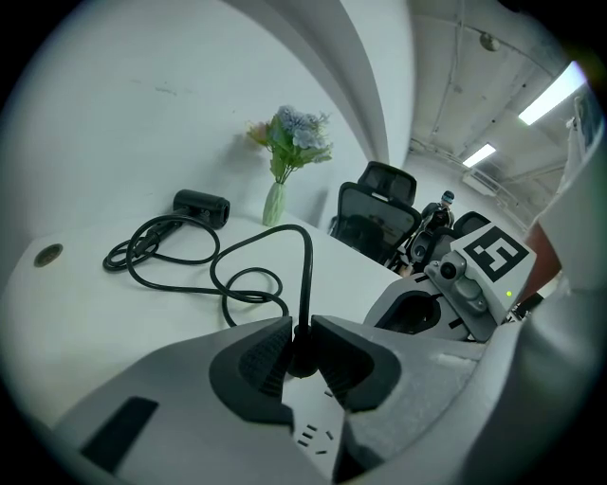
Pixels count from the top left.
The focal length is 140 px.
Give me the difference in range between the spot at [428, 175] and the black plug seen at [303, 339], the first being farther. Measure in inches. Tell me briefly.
Just about 125.5 in.

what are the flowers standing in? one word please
vase

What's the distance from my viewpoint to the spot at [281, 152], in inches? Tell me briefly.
Roughly 13.1 in from the viewpoint.

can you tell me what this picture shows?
a gripper's jaws hold the end of a black cable above a white power strip, with a white table, a vase of flowers and office chairs beyond.

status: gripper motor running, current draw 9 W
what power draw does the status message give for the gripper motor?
9 W

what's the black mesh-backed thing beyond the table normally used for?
sitting on

